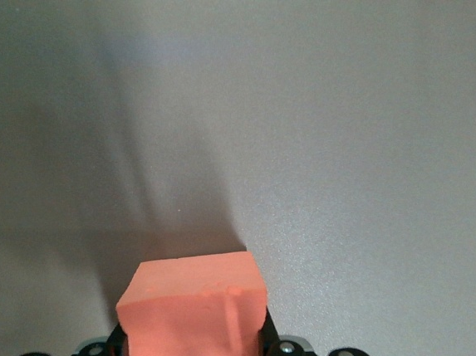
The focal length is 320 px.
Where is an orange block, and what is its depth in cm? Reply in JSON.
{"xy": [193, 311], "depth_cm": 12.6}
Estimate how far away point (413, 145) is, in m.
0.192
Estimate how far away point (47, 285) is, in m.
0.183
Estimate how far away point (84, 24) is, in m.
0.171
